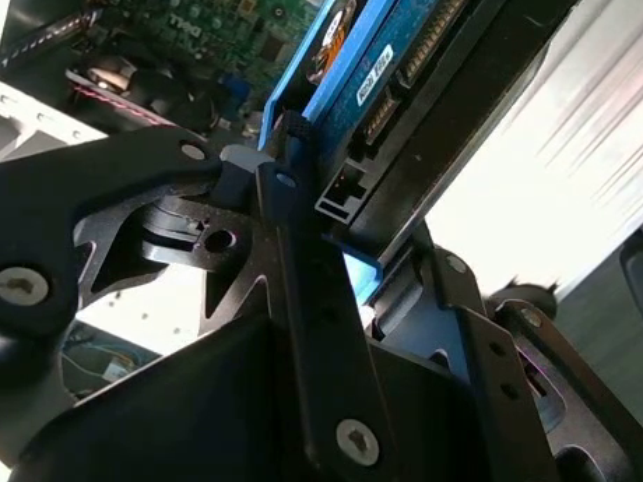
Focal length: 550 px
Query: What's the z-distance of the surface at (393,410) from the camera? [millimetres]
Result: about 83 mm
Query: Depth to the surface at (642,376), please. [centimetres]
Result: about 182.5 cm
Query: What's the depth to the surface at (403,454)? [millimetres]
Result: about 77 mm
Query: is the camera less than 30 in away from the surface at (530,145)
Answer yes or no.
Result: yes
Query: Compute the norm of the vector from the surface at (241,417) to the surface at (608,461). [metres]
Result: about 0.067 m
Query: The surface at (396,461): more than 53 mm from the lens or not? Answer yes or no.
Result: yes
